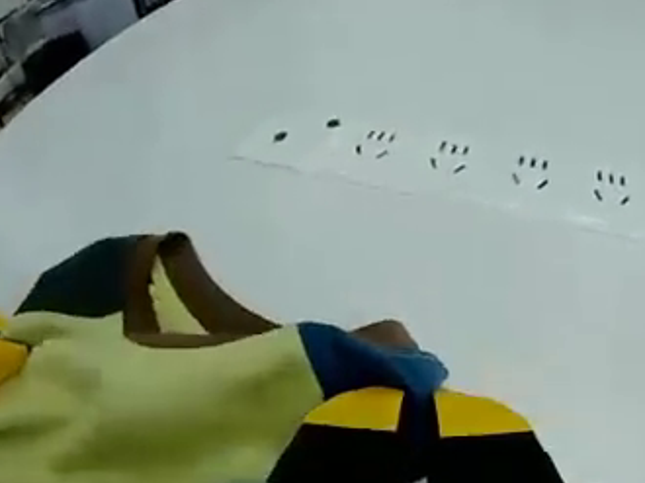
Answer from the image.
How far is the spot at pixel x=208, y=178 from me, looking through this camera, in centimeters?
23.5 centimeters.
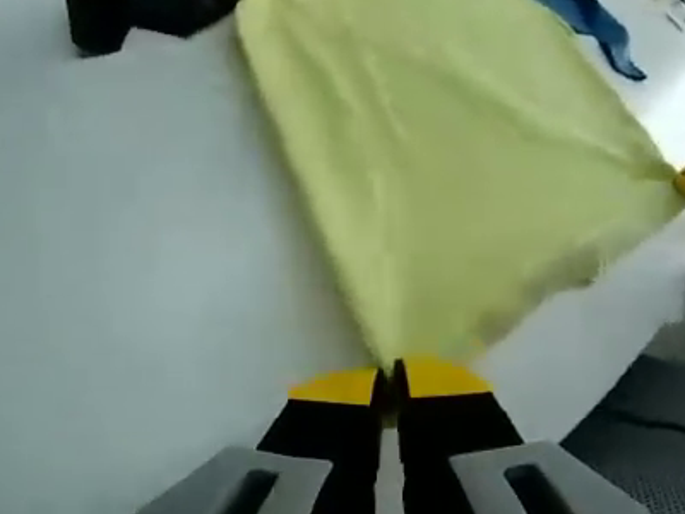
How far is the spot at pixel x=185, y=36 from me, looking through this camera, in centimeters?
17.5 centimeters.
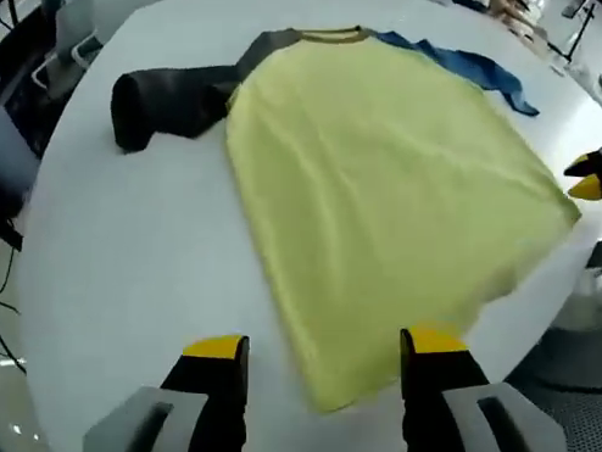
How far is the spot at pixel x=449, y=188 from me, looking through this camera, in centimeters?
19.3 centimeters.
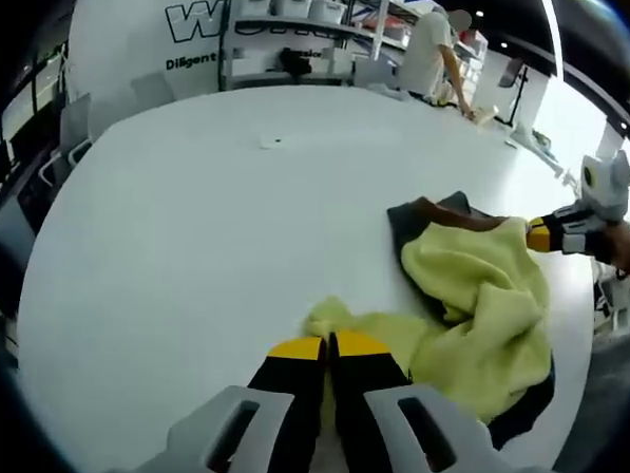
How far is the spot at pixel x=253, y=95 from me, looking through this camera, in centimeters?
61.1 centimeters.
